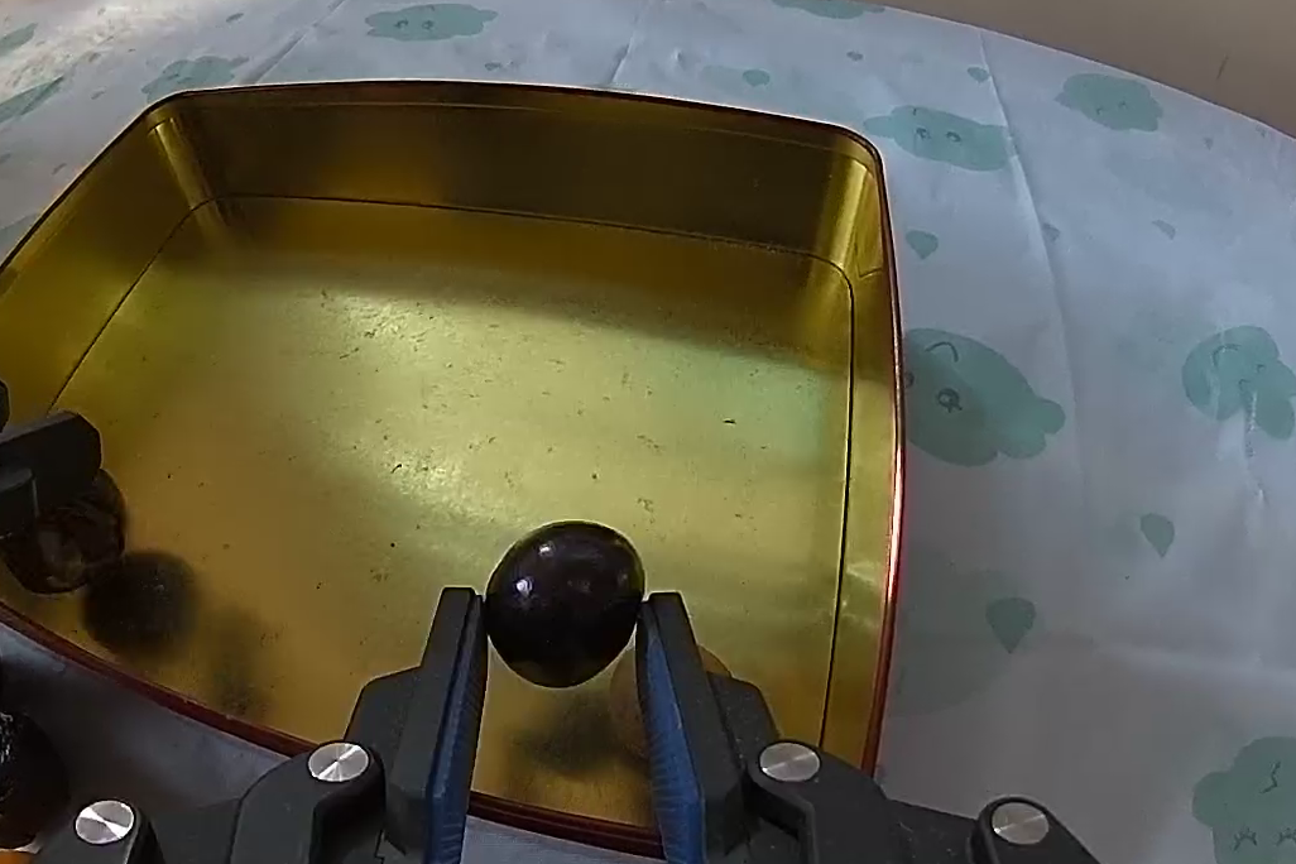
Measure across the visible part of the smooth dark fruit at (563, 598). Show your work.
Physical size ≈ 2.7 cm
Edges: (530, 683), (594, 523)
Apparent size = √((594 - 530)² + (683 - 523)²) = 172 px
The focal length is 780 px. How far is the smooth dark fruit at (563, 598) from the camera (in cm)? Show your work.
Depth = focal length · physical size / apparent size = 780 · 2.7 / 172 = 12.2 cm
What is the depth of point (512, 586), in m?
0.12
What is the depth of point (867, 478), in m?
0.17
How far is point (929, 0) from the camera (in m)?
0.41
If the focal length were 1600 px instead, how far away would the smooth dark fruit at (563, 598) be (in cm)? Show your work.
Depth = focal length · physical size / apparent size = 1600 · 2.7 / 172 = 25.1 cm
